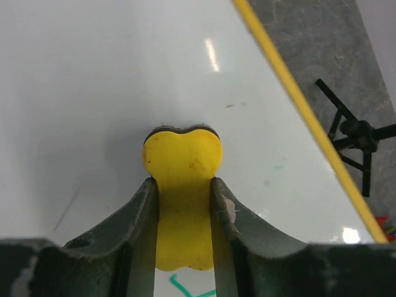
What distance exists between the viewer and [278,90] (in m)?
0.134

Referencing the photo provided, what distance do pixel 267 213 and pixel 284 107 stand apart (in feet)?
0.169

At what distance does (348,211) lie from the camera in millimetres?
144

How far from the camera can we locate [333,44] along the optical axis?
50.6cm

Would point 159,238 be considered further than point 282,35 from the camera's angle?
No

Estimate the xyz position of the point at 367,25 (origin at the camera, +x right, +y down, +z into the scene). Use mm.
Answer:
(354, -257, 620)

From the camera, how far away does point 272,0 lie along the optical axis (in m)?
0.439

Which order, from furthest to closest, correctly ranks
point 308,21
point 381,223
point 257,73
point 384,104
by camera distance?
1. point 384,104
2. point 308,21
3. point 381,223
4. point 257,73

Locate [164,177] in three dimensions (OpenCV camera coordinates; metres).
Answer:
(-0.016, 0.014, 0.138)

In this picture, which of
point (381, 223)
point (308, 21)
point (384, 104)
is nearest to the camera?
point (381, 223)

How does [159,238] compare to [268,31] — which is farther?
[268,31]

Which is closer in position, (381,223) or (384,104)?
(381,223)

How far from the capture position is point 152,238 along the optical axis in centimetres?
10.7

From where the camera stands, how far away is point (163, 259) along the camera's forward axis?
0.148 meters

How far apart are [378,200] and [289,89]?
428mm

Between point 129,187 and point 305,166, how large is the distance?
88 mm

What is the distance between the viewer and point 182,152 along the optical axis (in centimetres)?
13.6

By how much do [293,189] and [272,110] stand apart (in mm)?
39

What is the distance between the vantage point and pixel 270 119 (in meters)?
0.136

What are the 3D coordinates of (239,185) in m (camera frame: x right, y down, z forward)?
(0.020, 0.018, 0.142)

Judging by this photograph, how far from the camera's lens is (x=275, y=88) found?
13.4 centimetres

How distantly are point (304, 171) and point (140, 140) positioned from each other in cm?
8.0
